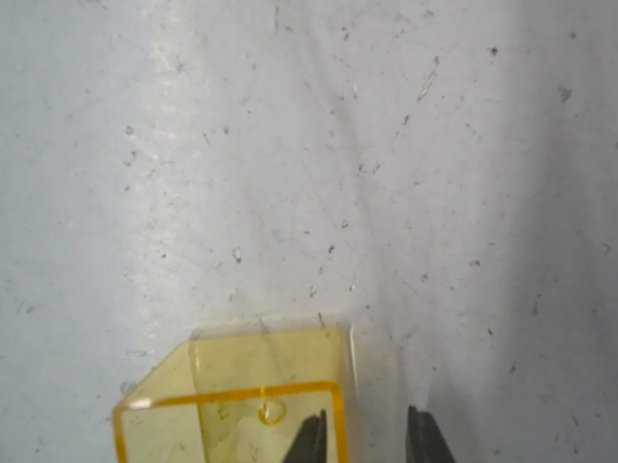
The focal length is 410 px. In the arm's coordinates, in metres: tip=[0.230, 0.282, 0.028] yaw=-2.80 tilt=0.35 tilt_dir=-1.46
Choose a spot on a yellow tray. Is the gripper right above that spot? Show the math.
Yellow tray: pixel (233, 440)
Where the gripper would land: (362, 401)
Offset right in the picture ≈ -0.033 m
Offset up in the picture ≈ -0.007 m
Picture right, in the arm's axes = (cos(yaw), sin(yaw)) = (cos(-2.80), sin(-2.80)) = (-0.942, -0.335)
Picture up, in the arm's axes = (-sin(yaw), cos(yaw)) = (0.335, -0.942)
Move = offset right × picture right + offset up × picture up = -0.033 × (-0.942, -0.335) + (-0.007) × (0.335, -0.942) = (0.029, 0.018) m
Target = tip + move = (0.230, 0.282) + (0.029, 0.018) = (0.259, 0.300) m
Length of the move = √(0.029² + 0.018²) = 0.034 m
Lined up (within 0.02 m)? 0.034 ≥ 0.02, so no
